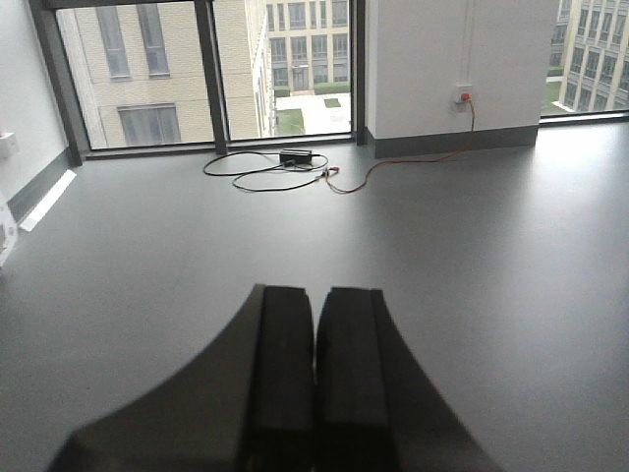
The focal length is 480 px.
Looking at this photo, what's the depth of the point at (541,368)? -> ~123.9cm
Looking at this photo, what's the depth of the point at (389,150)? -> ~259.1cm
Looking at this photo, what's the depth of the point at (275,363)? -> ~10.1cm
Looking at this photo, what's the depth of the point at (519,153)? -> ~253.3cm
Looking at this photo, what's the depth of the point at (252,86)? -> ~276.6cm
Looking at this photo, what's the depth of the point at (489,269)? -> ~163.4cm
